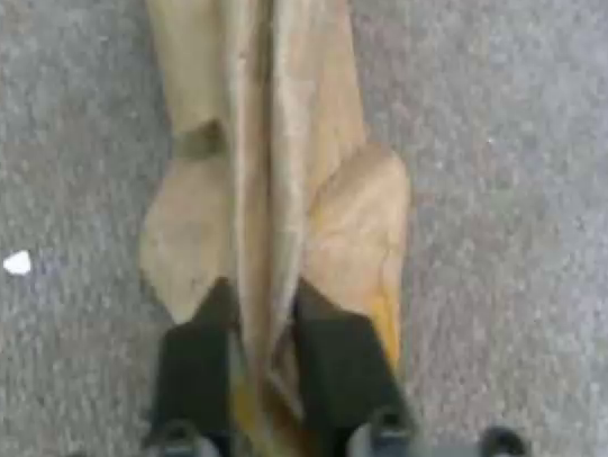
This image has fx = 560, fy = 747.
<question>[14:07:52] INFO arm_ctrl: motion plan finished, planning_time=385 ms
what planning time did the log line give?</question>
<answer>the log gave a planning time of 385 ms.</answer>
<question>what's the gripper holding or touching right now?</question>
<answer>a folded tan piece of material</answer>
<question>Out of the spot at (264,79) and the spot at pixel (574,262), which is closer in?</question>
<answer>The spot at (264,79)</answer>
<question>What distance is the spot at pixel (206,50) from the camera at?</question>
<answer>140 millimeters</answer>
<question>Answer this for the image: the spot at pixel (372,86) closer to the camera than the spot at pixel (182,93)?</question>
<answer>No</answer>
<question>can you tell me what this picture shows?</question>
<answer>a blurry close-up of dark gripper fingers around a folded tan piece of material, above a speckled grey surface with a small white bit off to the left.</answer>
